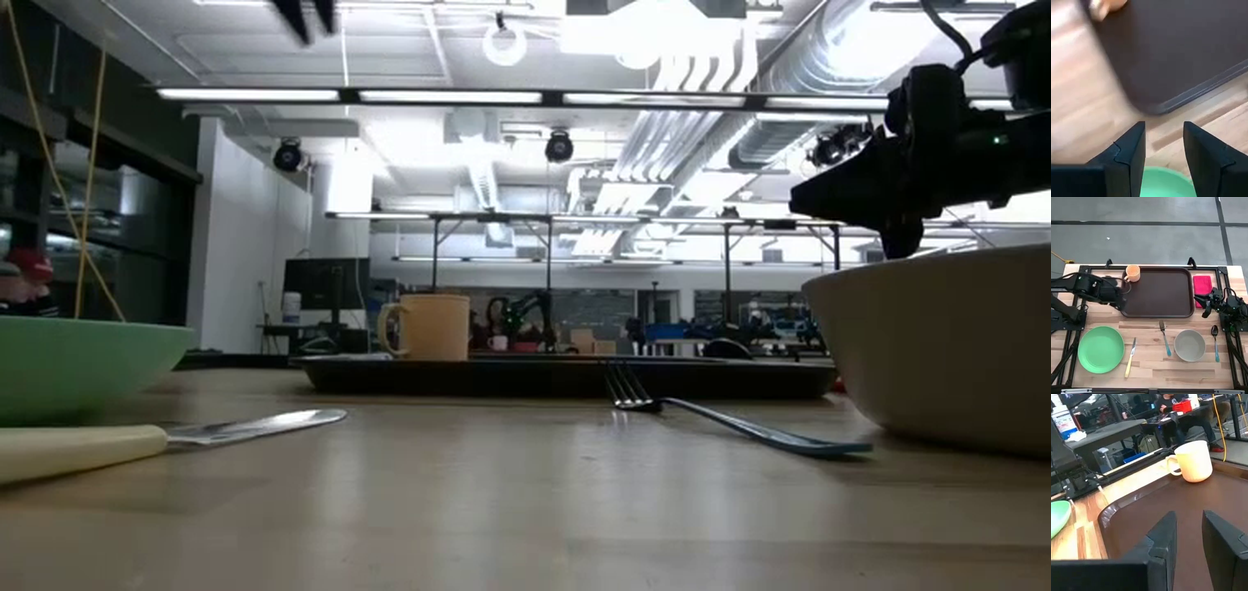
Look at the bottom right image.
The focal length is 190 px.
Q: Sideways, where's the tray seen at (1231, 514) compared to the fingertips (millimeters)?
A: 104 mm to the right, roughly.
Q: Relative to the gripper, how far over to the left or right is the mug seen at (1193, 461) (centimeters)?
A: Roughly 4.7 cm to the right.
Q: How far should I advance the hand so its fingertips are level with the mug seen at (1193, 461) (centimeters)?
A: Estimated 37.5 cm.
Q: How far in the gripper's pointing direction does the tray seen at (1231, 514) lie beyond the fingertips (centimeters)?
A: Estimated 22.0 cm.
